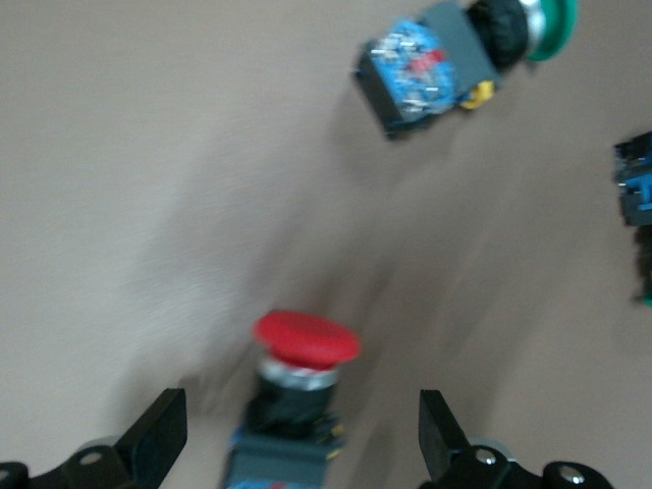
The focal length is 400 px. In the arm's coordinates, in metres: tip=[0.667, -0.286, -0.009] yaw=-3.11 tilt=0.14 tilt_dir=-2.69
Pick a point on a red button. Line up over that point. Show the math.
Red button: pixel (304, 345)
Where the gripper would land: (304, 398)
Error right in the picture ≈ -0.002 m
Error up in the picture ≈ 0.031 m
Picture right, in the arm's axes = (cos(yaw), sin(yaw)) = (cos(-3.11), sin(-3.11)) = (-1.000, -0.032)
Picture up, in the arm's axes = (-sin(yaw), cos(yaw)) = (0.032, -1.000)
Move = error right · picture right + error up · picture up = -0.002 · (-1.000, -0.032) + 0.031 · (0.032, -1.000) = (0.003, -0.031) m
New position = tip + move = (0.667, -0.286) + (0.003, -0.031) = (0.670, -0.317) m
Length of the move = √(0.003² + (-0.031)²) = 0.031 m
Lined up before the move (within 0.02 m)? 0.031 ≥ 0.02, so no
